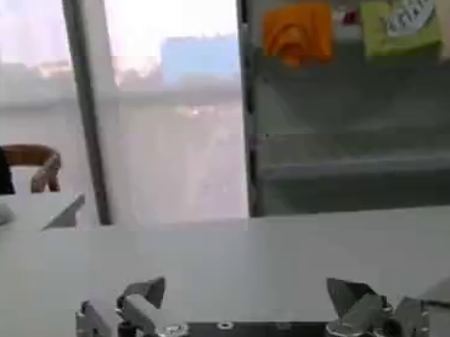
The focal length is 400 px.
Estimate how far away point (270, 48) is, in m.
1.051
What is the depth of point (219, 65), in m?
1.635
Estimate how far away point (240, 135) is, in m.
1.703
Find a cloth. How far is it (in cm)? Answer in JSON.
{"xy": [298, 24], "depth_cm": 102.4}
